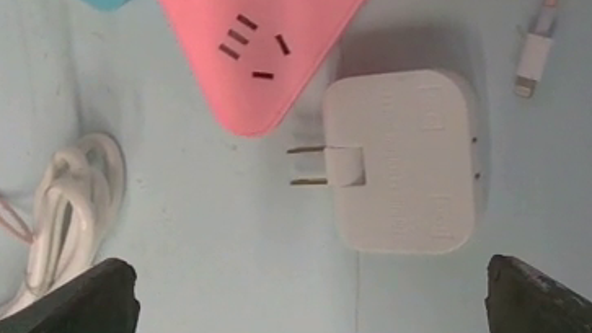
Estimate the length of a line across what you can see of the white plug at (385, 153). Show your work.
Actual span: about 6.5 cm
Opposite edges: (380, 75), (393, 254)
Span in pixels = sqrt((393 - 380)^2 + (254 - 75)^2) = 179 px
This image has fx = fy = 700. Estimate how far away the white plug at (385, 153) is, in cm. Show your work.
Depth = focal length * actual span / span in pixels = 700 * 6.5 / 179 = 25.4 cm
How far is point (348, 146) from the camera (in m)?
0.255
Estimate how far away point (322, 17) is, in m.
0.231
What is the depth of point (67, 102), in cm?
33.5
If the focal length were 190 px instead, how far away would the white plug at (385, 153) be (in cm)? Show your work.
Depth = focal length * actual span / span in pixels = 190 * 6.5 / 179 = 6.9 cm
